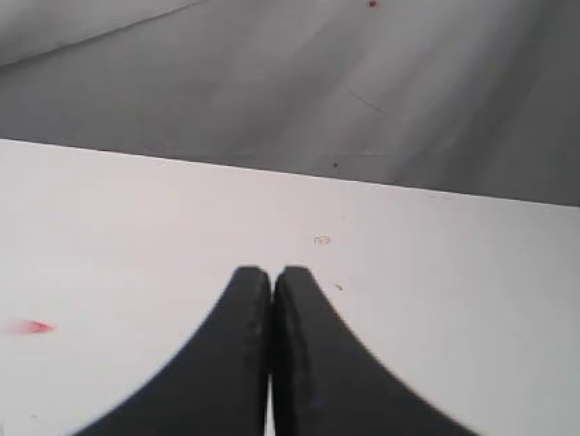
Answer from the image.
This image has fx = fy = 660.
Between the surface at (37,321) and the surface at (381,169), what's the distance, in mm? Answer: ~721 mm
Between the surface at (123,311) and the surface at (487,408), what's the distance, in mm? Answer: ~261 mm
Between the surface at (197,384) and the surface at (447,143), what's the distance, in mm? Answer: ~1048 mm
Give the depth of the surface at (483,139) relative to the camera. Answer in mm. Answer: ~1084 mm
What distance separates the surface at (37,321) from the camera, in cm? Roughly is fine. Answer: ~47 cm
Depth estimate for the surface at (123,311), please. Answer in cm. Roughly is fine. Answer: ~49 cm
